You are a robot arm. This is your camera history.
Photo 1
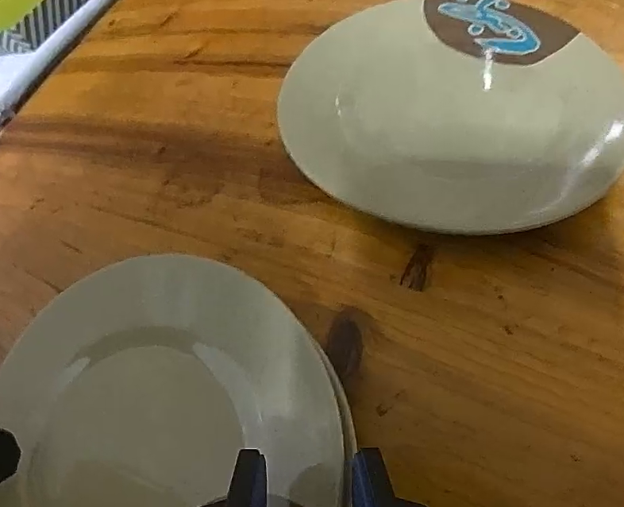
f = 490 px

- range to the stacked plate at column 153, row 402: 15.3 cm
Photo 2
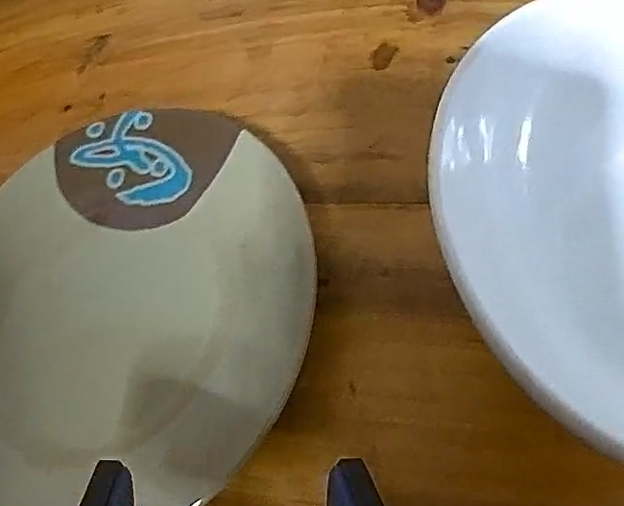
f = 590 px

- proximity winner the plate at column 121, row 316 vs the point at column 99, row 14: the plate at column 121, row 316
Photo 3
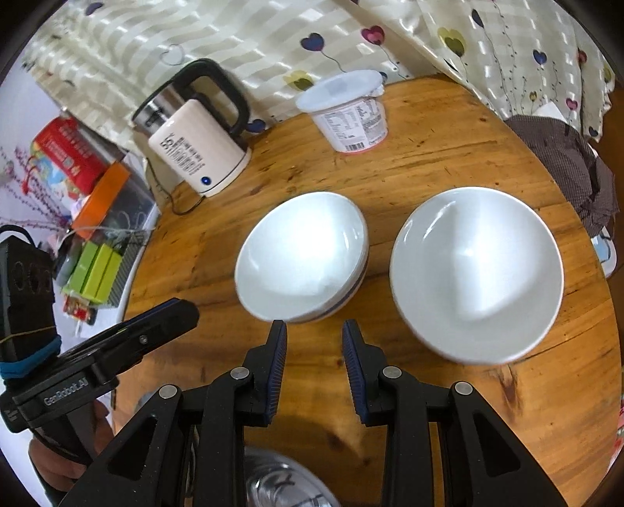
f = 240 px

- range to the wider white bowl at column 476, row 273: 14.0 cm
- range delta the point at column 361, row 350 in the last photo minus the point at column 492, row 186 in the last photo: -8.9 cm
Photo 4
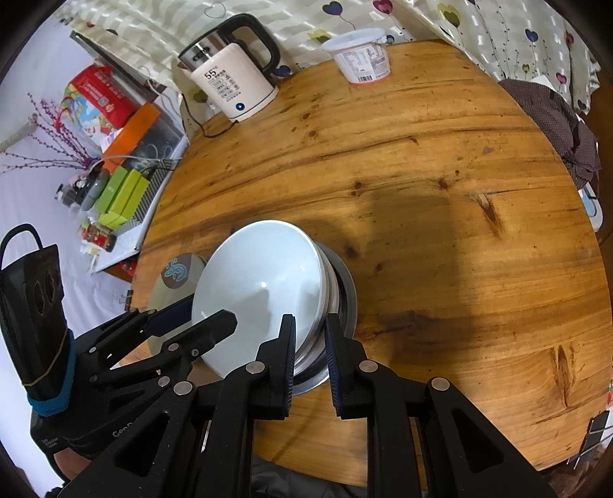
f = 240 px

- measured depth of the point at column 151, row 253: 42.7 cm
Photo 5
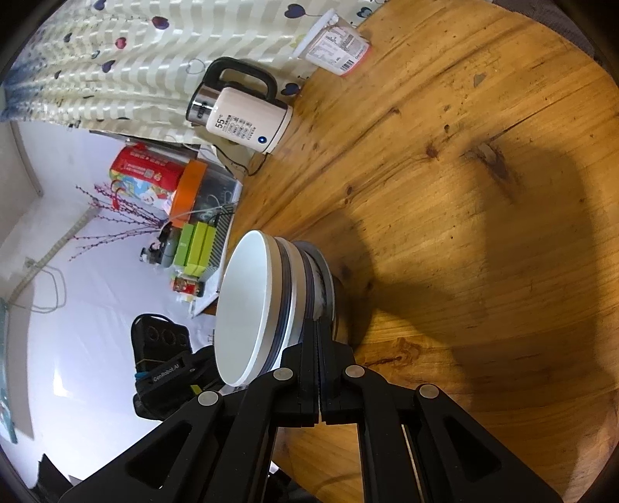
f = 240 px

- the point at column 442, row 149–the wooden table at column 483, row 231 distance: 6.8 cm
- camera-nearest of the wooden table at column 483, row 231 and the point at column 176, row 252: the wooden table at column 483, row 231
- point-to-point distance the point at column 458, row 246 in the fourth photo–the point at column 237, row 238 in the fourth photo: 17.9 cm
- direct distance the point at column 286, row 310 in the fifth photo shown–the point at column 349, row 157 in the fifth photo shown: 17.7 cm
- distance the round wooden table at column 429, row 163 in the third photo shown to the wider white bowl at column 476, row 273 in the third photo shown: 15.3 cm
